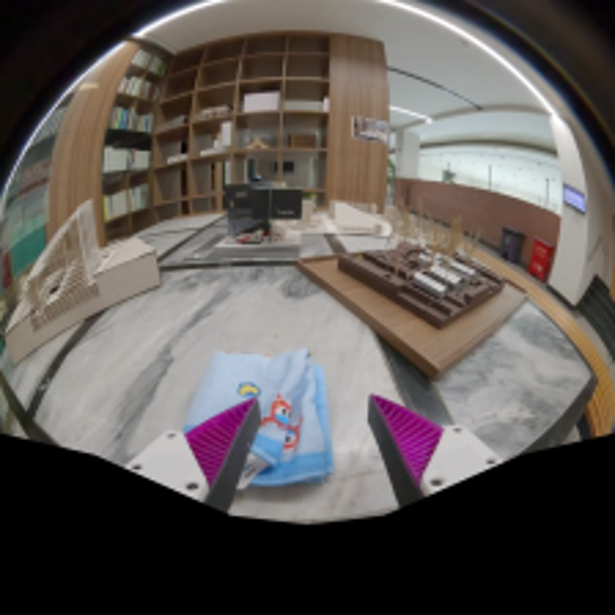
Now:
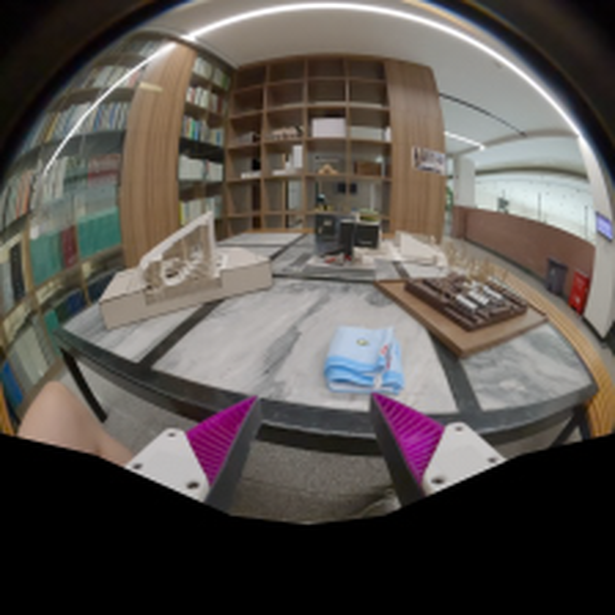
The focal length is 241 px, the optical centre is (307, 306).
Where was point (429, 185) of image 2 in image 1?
[370, 154]
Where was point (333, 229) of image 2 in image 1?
[249, 201]
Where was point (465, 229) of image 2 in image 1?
[407, 200]
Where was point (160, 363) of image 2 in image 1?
[38, 414]
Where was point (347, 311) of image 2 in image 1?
[249, 312]
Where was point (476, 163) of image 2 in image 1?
[421, 136]
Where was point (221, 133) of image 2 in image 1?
[149, 119]
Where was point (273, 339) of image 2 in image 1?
[136, 373]
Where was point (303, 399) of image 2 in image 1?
hidden
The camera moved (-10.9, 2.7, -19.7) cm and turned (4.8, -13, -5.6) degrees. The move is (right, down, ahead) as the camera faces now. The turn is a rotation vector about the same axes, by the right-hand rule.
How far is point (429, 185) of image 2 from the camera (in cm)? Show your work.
In image 1: (370, 154)
Lens distortion: too large to triangulate
Depth ≈ 239.8 cm
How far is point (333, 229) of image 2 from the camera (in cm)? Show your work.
In image 1: (249, 201)
Lens distortion: too large to triangulate
Depth ≈ 104.9 cm
